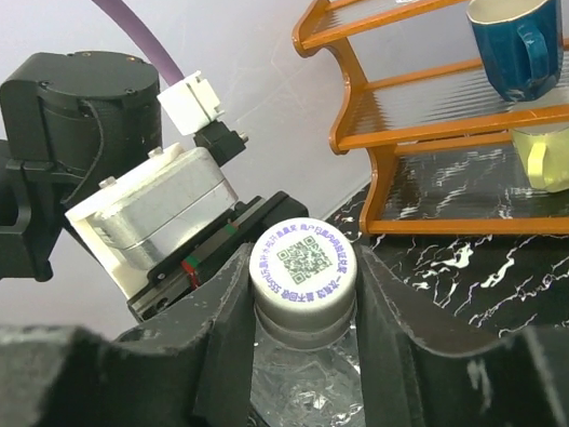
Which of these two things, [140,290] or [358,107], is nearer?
[140,290]

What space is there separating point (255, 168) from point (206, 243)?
0.521m

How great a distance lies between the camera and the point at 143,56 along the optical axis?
566 mm

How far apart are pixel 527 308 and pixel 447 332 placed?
1.521ft

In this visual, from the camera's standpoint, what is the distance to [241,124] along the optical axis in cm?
66.6

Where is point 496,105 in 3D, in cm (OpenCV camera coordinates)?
(24.6, -12.6, 47.2)

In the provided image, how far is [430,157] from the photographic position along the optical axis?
0.694 metres

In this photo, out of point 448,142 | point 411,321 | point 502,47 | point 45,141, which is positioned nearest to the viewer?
point 411,321

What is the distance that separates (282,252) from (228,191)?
40mm

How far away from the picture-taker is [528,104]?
44.0 centimetres

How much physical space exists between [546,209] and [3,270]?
567mm

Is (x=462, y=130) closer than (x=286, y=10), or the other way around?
(x=462, y=130)

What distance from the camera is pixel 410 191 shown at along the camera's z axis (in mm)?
665

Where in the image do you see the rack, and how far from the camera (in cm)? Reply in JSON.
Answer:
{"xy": [448, 120], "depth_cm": 49.8}

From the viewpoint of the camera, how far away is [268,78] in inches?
25.50

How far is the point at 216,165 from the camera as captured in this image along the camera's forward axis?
14.9 cm

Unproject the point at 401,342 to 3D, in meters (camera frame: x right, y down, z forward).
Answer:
(0.020, 0.021, 0.070)

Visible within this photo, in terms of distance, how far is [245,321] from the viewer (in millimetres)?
90
